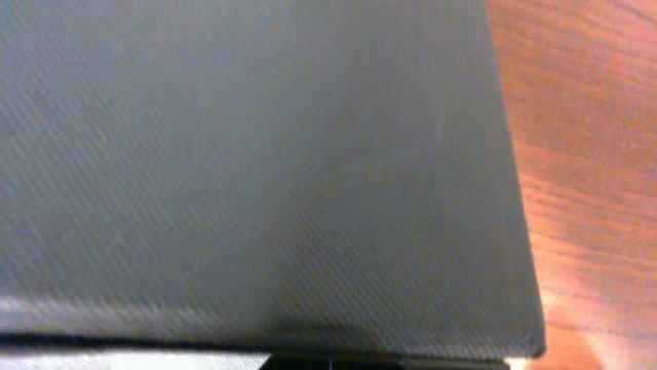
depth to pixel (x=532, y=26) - 0.142 meters
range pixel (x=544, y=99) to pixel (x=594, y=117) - 0.030 meters
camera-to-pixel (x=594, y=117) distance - 0.154 meters
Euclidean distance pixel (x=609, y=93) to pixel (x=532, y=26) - 0.052 meters
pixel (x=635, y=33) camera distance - 0.153 meters
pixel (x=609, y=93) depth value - 0.154 meters
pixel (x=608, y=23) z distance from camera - 0.150 meters
